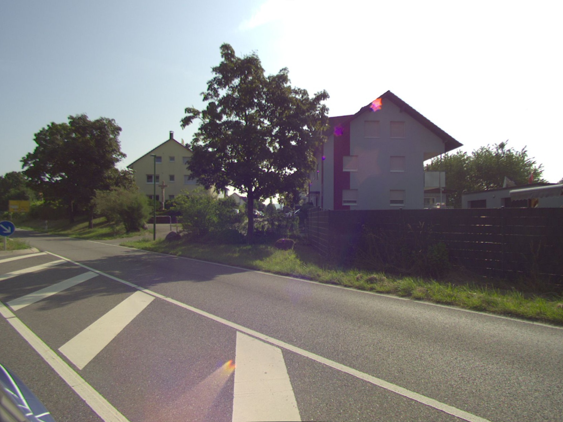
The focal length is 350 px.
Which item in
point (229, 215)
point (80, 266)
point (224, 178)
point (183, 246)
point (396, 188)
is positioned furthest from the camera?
point (396, 188)

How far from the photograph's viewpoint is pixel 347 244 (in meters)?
11.0

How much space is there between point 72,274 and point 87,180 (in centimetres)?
2406

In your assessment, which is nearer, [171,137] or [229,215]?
[229,215]

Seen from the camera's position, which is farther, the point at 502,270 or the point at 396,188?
the point at 396,188

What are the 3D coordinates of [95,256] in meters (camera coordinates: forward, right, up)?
(13.42, -6.96, -1.66)

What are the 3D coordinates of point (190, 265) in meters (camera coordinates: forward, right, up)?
(11.26, -2.87, -1.69)

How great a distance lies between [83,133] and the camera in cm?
2980

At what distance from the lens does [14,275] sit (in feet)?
29.5

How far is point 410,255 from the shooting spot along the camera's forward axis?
30.7ft

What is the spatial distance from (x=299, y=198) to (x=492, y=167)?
143ft

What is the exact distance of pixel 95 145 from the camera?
1367 inches

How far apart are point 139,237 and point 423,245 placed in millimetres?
20415

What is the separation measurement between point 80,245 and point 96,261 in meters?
9.16

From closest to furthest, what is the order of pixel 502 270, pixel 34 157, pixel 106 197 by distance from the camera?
pixel 502 270 → pixel 106 197 → pixel 34 157

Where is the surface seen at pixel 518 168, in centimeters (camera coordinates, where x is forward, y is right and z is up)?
(4579, 3164, 552)

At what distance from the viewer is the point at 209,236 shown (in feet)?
57.2

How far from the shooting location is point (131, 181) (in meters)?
32.1

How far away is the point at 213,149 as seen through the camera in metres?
15.2

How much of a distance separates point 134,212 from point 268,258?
1749 cm

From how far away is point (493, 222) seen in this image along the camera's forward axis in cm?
809

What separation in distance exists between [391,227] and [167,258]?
8.11m

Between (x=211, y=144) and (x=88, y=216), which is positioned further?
(x=88, y=216)
